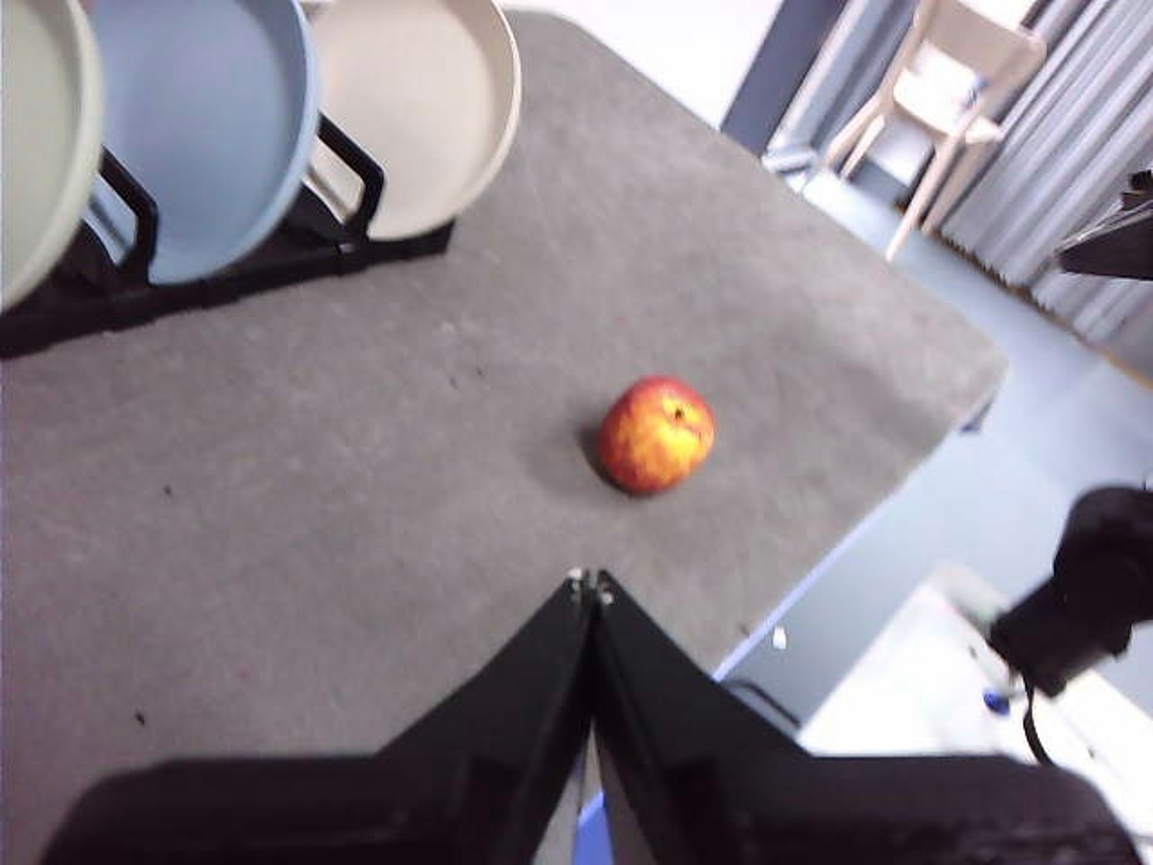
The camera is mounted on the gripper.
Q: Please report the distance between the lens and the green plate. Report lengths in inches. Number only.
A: 15.9
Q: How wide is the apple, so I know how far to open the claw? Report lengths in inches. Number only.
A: 3.2
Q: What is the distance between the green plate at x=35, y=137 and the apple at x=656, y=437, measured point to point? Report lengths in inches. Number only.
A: 14.3
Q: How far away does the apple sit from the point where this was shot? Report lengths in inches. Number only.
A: 20.1
